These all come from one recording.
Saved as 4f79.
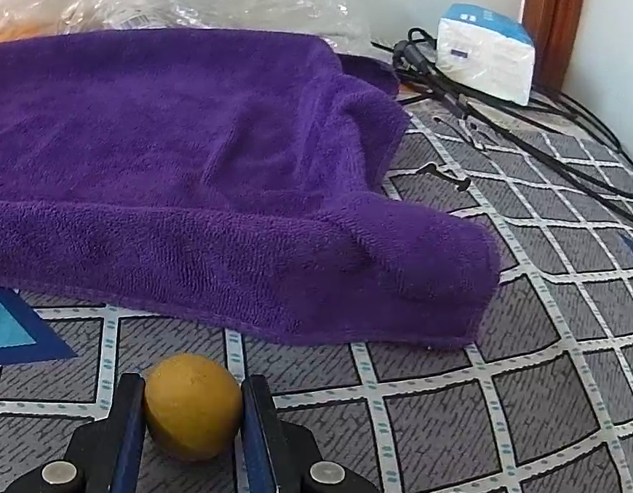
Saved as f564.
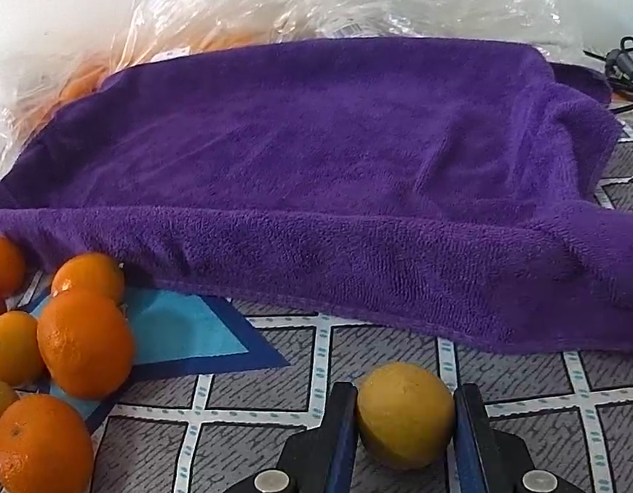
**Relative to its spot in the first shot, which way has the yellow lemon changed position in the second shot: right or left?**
right

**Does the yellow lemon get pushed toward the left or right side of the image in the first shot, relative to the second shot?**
left

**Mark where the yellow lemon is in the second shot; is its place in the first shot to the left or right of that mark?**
left

